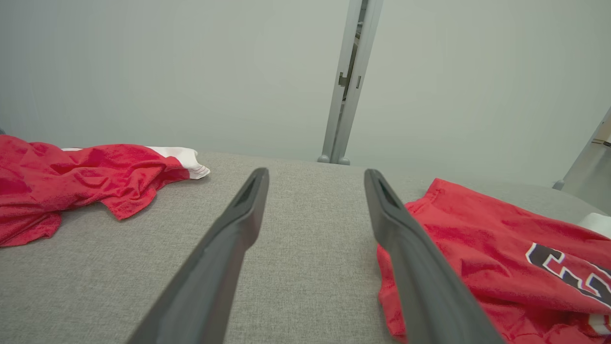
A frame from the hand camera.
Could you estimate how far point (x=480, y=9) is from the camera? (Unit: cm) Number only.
59.7
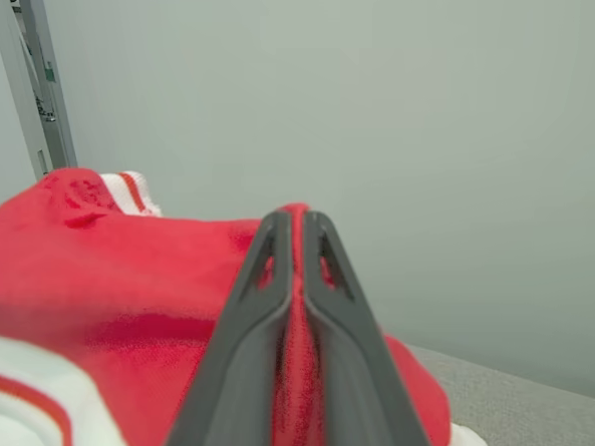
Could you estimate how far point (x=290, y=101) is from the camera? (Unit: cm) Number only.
68.3
